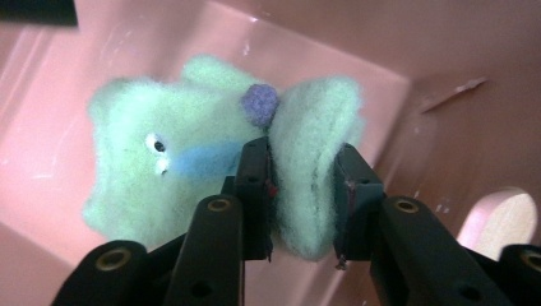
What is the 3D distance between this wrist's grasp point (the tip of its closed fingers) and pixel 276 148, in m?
0.025

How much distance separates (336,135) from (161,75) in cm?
11.7

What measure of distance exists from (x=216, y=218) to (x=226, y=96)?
49 millimetres

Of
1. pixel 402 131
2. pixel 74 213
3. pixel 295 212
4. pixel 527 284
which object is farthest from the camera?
pixel 74 213

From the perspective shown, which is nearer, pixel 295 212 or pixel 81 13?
pixel 295 212

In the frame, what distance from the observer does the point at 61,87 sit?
0.168 meters

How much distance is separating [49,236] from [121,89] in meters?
0.120

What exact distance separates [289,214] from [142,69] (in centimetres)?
13.0

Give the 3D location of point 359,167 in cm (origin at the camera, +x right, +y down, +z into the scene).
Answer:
(2.6, 0.4, 8.0)

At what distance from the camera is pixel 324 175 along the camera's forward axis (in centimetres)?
8.5

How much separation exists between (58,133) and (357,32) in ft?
0.587

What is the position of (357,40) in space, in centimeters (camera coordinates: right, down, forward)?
(4.2, -5.4, 13.3)

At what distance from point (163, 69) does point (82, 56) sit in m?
0.055

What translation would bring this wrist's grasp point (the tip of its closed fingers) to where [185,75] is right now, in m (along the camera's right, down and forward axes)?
(-0.045, -0.040, 0.002)

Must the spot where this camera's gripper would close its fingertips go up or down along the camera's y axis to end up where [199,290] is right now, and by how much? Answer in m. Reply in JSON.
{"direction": "down", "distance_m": 0.016}

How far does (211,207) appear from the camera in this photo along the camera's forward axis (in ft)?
0.228

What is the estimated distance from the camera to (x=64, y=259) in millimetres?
159

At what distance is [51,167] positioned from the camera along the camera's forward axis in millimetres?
166

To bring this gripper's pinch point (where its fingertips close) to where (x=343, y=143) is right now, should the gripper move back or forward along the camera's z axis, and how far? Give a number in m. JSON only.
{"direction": "back", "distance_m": 0.021}

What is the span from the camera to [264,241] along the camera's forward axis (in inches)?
3.00

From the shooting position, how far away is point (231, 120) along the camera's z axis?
96mm

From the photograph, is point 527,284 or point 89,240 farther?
point 89,240

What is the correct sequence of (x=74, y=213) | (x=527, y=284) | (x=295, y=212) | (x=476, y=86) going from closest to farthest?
(x=527, y=284) → (x=295, y=212) → (x=476, y=86) → (x=74, y=213)

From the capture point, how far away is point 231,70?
0.378 feet

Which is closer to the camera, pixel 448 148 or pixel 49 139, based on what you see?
pixel 448 148

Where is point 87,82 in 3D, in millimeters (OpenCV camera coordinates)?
(-111, -43, 166)

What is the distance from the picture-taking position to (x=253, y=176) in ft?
0.247
